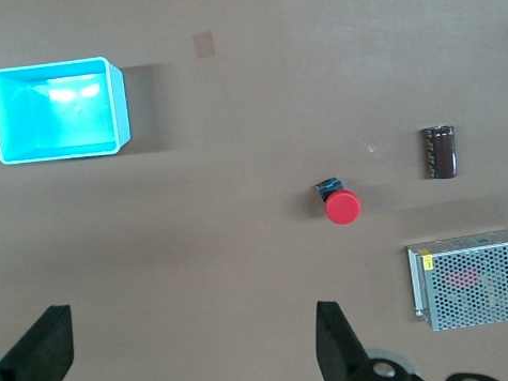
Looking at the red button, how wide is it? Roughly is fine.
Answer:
~39 mm
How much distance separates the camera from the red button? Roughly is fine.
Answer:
~456 mm
